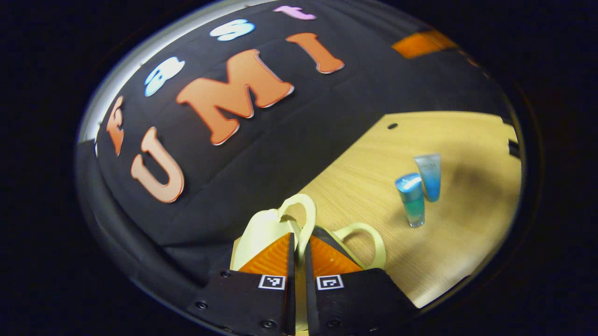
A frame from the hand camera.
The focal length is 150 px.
Question: Point 219,119 or point 325,96, which one's closer?
Answer: Between point 219,119 and point 325,96, the nearer to the camera turns out to be point 219,119.

Question: The blue-green bottle @ 411,199 or point 206,163, which one's closer?
Answer: Between the blue-green bottle @ 411,199 and point 206,163, the nearer to the camera turns out to be the blue-green bottle @ 411,199.

Question: Taking depth into account, what's the distance between point 344,136 and point 325,96?
Answer: Measured in 3D, the distance from point 344,136 to point 325,96 is 23.1 centimetres.

Question: What depth does the camera see point 352,156 at?
Answer: The depth of point 352,156 is 63.5 centimetres.

Question: i need the depth for point 331,136
Answer: The photo places point 331,136 at a depth of 64.3 centimetres.

